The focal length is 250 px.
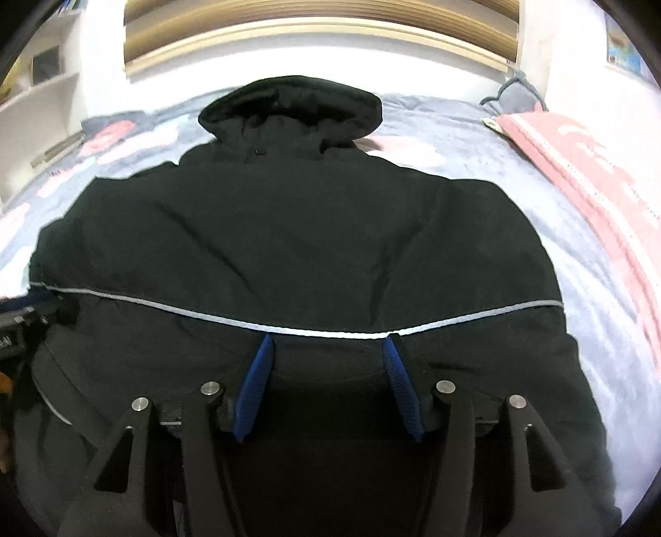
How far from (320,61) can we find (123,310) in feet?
2.91

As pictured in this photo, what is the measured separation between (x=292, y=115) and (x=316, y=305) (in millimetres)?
342

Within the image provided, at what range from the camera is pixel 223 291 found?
14.0 cm

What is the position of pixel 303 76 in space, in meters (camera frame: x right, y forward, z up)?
(-0.045, 0.314, 0.321)

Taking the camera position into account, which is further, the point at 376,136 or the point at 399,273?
the point at 376,136

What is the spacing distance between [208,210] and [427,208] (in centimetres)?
16.1

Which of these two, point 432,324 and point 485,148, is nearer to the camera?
point 432,324

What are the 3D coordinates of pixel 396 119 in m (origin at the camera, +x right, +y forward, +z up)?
(0.147, 0.483, 0.352)

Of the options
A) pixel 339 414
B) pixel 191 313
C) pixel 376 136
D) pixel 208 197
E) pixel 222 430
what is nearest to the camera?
pixel 222 430

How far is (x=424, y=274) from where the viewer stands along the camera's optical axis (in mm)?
144

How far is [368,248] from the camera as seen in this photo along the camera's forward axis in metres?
0.15

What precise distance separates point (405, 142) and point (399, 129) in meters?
0.09

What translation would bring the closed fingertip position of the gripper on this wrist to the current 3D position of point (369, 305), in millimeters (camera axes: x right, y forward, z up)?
(20, 6, 21)

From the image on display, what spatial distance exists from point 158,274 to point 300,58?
33.62 inches

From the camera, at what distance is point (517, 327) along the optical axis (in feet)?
0.40

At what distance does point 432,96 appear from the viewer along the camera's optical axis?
0.67 metres

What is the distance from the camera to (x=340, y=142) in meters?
0.28

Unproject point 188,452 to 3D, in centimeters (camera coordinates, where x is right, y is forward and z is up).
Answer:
(-3.8, 4.8, -4.7)

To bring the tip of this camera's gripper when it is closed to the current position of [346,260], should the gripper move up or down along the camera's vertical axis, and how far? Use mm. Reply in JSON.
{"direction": "up", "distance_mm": 46}

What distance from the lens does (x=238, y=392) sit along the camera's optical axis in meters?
0.08

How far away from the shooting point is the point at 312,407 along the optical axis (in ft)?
0.34

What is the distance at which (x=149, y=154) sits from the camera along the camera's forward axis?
1.177ft

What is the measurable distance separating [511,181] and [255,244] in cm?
40.8

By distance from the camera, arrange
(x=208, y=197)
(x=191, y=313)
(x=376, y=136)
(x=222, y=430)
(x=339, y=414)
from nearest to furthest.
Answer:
1. (x=222, y=430)
2. (x=339, y=414)
3. (x=191, y=313)
4. (x=208, y=197)
5. (x=376, y=136)

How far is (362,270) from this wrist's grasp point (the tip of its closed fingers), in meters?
0.05

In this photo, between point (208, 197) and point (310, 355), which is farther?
point (208, 197)

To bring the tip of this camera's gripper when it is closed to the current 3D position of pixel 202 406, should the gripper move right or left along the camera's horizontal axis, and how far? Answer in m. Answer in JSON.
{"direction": "left", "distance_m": 0.043}
